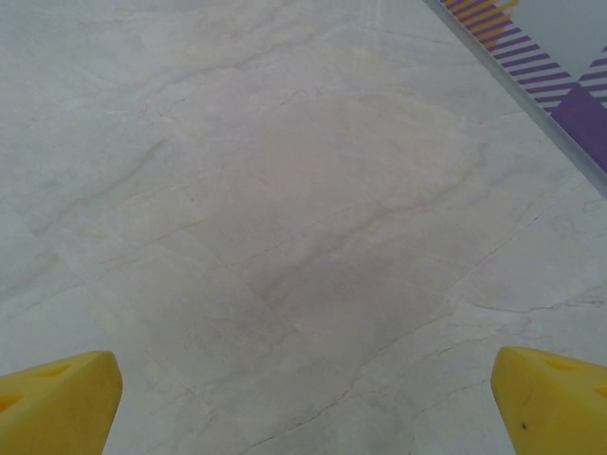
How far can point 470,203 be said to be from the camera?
0.723ft

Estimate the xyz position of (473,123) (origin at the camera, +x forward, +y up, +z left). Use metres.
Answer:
(0.251, 0.071, -0.118)

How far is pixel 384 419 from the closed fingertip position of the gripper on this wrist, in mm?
95

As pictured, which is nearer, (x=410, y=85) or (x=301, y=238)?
(x=301, y=238)

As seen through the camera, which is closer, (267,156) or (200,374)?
(200,374)

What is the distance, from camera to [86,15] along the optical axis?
0.314 metres

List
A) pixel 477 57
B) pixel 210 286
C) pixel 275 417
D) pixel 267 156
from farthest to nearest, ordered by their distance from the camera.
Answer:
pixel 477 57
pixel 267 156
pixel 210 286
pixel 275 417

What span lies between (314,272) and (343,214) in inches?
1.58

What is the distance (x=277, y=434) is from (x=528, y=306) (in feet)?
0.459

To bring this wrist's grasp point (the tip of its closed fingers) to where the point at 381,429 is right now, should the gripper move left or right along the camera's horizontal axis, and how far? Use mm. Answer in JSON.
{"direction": "right", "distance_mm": 35}

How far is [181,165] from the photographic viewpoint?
0.236 meters

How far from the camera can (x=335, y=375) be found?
17.4 cm

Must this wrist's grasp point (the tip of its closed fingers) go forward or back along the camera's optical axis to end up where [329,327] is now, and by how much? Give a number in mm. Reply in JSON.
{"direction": "forward", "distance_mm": 93}

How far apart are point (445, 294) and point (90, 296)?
0.185 metres

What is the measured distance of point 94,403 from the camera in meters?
0.084

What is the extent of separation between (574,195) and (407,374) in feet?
0.502

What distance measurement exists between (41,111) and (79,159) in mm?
59

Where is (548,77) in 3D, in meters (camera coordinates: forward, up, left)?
(0.312, 0.128, -0.211)

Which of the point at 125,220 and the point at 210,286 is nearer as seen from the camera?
the point at 210,286

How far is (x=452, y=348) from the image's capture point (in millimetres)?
180

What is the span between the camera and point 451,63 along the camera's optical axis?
28.1cm

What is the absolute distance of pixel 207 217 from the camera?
21.7 centimetres

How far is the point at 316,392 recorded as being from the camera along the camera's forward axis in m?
0.171

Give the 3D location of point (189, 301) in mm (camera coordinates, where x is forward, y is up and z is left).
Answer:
(192, -38, 57)

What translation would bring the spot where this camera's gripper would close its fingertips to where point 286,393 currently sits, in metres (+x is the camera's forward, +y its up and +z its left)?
(0.078, -0.041, 0.007)

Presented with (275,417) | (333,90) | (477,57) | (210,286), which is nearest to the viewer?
(275,417)

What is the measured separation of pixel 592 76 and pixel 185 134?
0.304 metres
